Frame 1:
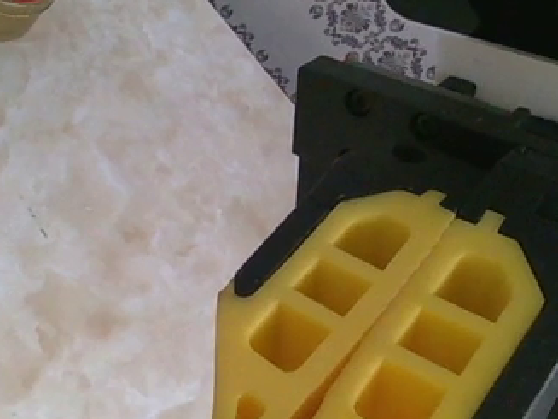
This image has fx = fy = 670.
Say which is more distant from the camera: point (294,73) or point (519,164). point (294,73)
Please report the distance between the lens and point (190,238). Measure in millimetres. 482 mm
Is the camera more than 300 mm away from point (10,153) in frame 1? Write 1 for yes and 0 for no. 1
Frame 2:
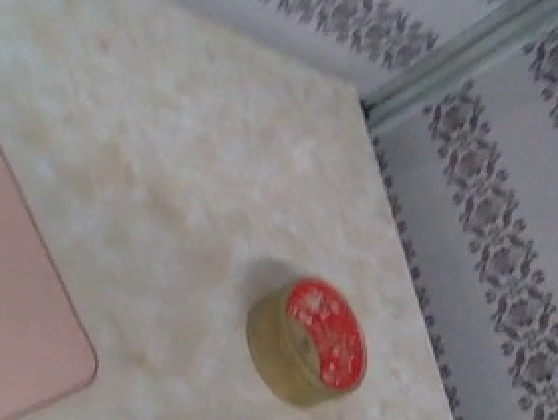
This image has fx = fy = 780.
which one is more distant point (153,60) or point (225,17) point (225,17)
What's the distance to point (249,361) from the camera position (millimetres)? 586 mm
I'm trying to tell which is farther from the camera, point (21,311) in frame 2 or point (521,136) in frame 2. point (521,136) in frame 2
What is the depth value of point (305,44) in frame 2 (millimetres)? 852 mm
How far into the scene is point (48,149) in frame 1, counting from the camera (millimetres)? 423 mm
